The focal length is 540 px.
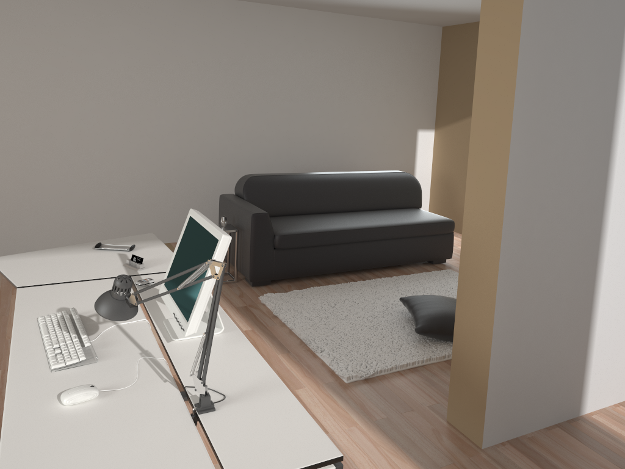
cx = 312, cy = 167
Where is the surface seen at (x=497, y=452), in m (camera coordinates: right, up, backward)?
(0.87, -1.34, -2.53)

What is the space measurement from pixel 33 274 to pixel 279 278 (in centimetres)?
232

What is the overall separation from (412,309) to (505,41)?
211 centimetres

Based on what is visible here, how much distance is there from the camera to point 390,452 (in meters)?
2.50

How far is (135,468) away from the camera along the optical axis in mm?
1320

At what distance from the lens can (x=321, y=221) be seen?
503cm

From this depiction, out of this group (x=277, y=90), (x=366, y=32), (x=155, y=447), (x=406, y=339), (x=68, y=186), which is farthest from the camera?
(x=366, y=32)

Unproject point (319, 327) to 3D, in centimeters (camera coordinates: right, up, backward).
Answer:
(5, -111, -375)

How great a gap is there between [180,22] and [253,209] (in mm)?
2260

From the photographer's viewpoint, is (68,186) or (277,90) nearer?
(68,186)

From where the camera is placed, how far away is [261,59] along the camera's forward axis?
5.99 m

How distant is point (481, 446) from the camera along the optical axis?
255 centimetres

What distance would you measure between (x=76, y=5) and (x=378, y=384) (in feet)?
14.2

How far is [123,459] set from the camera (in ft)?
4.43

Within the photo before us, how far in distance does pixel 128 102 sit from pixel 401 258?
3.13 m

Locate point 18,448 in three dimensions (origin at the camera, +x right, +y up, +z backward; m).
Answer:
(-0.75, -0.72, -1.37)

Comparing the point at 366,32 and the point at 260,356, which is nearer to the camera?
the point at 260,356

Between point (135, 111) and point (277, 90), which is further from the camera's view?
point (277, 90)

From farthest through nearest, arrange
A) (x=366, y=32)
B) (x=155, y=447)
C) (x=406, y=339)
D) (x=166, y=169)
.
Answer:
(x=366, y=32)
(x=166, y=169)
(x=406, y=339)
(x=155, y=447)

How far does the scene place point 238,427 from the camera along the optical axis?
4.93 feet

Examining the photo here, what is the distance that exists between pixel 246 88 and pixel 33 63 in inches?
82.5

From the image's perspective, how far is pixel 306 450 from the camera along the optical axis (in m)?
1.42

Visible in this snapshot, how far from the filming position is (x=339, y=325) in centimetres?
380
